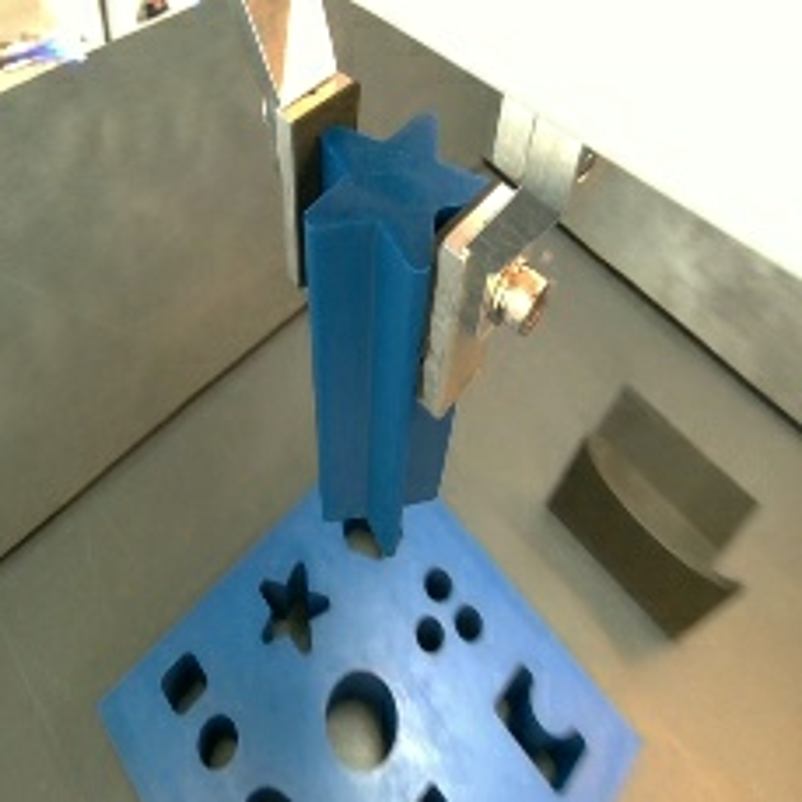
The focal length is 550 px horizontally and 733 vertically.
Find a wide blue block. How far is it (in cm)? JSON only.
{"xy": [499, 744], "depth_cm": 31.6}
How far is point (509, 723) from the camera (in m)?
0.358
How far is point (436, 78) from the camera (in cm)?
55.6
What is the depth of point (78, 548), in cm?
40.4
